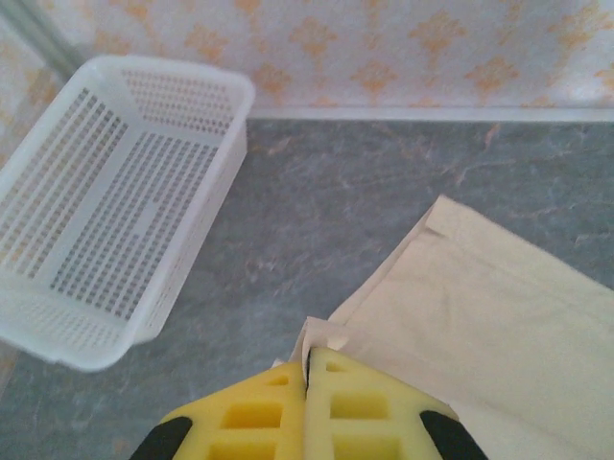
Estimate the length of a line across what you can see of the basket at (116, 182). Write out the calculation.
Real size ≈ 35.7 cm
Edge pixels: (31, 353), (172, 61)
Size in the image = √((172 − 31)² + (353 − 61)²) = 324 px
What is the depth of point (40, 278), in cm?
47.9
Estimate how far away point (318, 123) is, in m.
0.523
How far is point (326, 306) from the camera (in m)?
0.416
